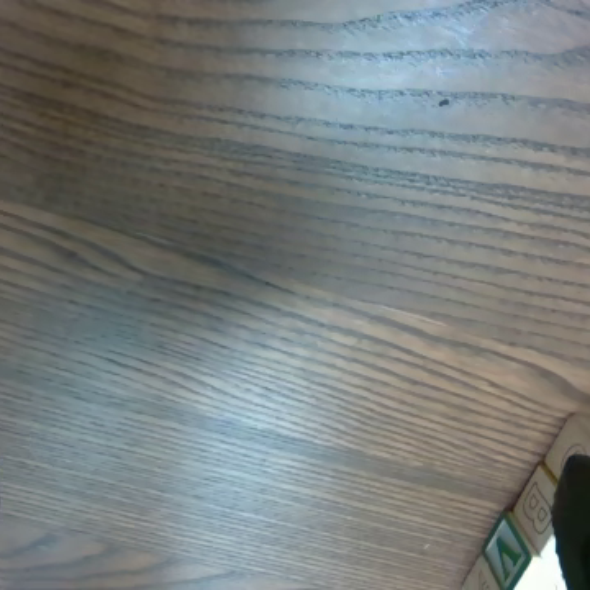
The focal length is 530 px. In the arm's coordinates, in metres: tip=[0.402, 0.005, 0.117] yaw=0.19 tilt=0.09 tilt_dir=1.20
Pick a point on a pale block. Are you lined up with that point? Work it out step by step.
Pale block: pixel (512, 558)
Spot straight below the gripper: (251, 266)
Gap right in the picture ≈ 0.123 m
Gap up in the picture ≈ -0.142 m
Picture right, in the arm's axes = (cos(yaw), sin(yaw)) = (cos(0.19), sin(0.19)) = (0.982, 0.189)
Picture up, in the arm's axes = (-sin(yaw), cos(yaw)) = (-0.189, 0.982)
Move = gap right · picture right + gap up · picture up = 0.123 · (0.982, 0.189) + (-0.142) · (-0.189, 0.982) = (0.148, -0.116) m
Target = tip + move = (0.402, 0.005) + (0.148, -0.116) = (0.550, -0.111) m
Length of the move = √(0.148² + (-0.116)²) = 0.188 m
Lined up (within 0.02 m)? 0.188 ≥ 0.02, so no
